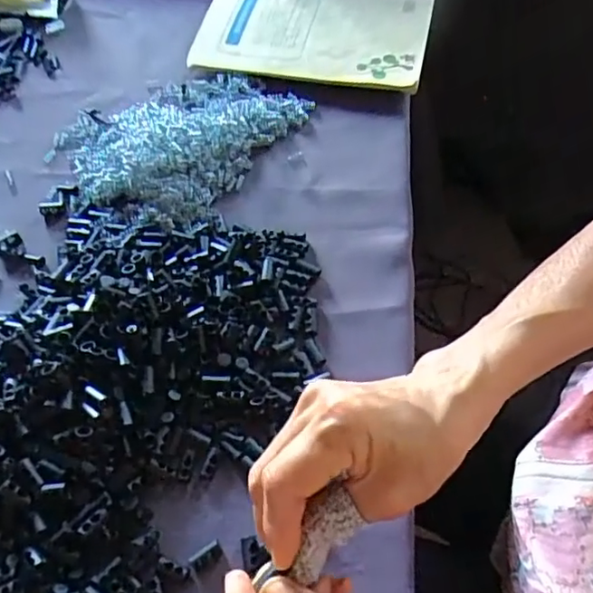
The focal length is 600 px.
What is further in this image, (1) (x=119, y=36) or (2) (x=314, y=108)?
(1) (x=119, y=36)

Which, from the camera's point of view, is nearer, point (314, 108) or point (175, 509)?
point (175, 509)

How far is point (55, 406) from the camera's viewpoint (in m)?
0.352

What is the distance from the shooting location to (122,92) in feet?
1.811

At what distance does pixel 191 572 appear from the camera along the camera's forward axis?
33.6 centimetres

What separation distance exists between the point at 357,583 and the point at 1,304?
30.8cm

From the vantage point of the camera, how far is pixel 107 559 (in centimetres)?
33.8

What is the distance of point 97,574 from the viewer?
33.4 cm

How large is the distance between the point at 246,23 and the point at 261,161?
6.34 inches

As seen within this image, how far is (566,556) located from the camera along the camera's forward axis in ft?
1.085

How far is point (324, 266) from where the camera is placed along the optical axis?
0.435 metres

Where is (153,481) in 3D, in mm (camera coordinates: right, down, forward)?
(-84, 109, 358)

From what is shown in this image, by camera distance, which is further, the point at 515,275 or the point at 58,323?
the point at 515,275

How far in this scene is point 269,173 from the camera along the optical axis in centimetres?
48.6

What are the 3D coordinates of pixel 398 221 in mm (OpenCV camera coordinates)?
(79, -57, 451)

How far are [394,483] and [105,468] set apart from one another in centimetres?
18.1

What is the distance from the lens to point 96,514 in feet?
1.119

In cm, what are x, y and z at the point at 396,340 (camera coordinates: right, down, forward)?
(6.9, 3.0, 40.2)

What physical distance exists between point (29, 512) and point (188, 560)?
9.2cm

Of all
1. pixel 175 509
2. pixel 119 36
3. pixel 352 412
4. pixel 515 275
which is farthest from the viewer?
pixel 515 275

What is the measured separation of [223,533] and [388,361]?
14.7cm

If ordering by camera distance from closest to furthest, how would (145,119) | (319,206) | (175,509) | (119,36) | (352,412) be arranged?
(352,412), (175,509), (319,206), (145,119), (119,36)

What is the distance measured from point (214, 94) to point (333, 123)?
0.358ft
